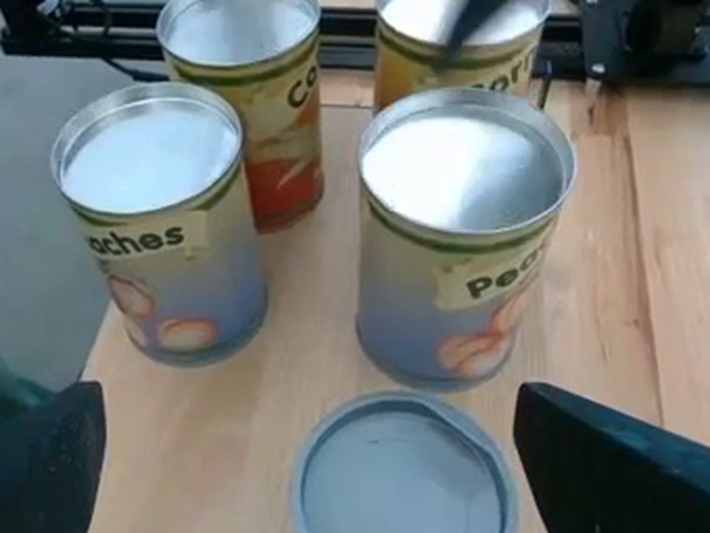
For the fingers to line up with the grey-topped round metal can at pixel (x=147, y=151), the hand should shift 5 cm to the left.
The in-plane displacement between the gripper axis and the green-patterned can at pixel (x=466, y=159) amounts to 6 cm to the right and 2 cm up.
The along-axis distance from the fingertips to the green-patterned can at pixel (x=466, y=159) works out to 12 cm.
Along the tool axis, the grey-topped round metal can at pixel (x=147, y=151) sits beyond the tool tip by 15 cm.
